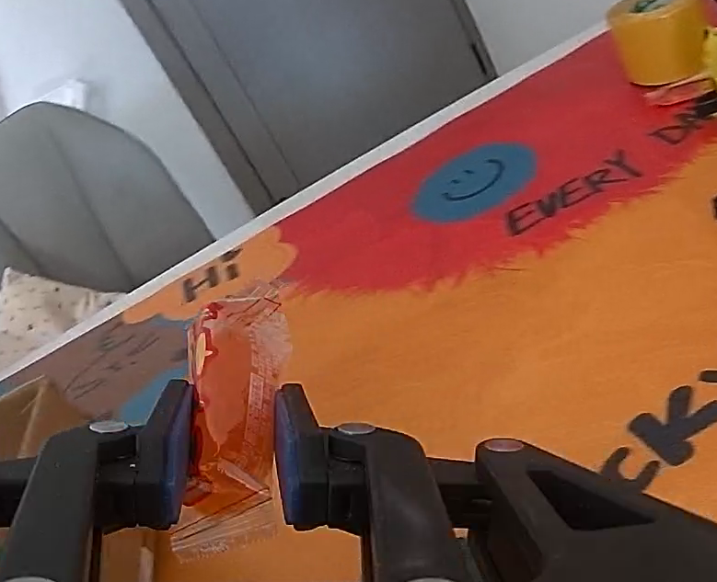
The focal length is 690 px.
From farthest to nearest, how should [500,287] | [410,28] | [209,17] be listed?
1. [410,28]
2. [209,17]
3. [500,287]

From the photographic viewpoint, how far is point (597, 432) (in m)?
0.27

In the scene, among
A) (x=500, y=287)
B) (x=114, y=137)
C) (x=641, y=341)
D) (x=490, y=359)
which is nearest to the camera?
(x=641, y=341)

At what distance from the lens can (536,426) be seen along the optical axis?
292mm

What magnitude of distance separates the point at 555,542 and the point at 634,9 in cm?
48.1

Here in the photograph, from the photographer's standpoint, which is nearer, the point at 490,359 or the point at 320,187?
the point at 490,359

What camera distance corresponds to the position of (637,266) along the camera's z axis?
336 mm

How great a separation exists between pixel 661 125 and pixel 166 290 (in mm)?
409

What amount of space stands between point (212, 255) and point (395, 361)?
0.879ft

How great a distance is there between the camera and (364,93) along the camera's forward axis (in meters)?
2.00

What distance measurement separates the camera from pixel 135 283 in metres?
1.02

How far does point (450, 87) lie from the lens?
206.3 cm

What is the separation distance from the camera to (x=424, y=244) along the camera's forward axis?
0.44 m

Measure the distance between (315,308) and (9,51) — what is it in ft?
5.48

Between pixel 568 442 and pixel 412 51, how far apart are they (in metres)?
1.87

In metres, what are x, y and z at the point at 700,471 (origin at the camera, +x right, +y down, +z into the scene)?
(0.133, 0.070, 0.234)

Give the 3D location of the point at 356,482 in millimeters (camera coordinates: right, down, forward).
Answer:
(0, 27, 96)

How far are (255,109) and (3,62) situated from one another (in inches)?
29.43

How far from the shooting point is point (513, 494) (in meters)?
0.08

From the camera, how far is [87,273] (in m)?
0.98

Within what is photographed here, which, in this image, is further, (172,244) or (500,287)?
(172,244)

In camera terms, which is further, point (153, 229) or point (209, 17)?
point (209, 17)

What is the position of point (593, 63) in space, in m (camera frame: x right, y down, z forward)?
(0.201, -0.182, 0.528)
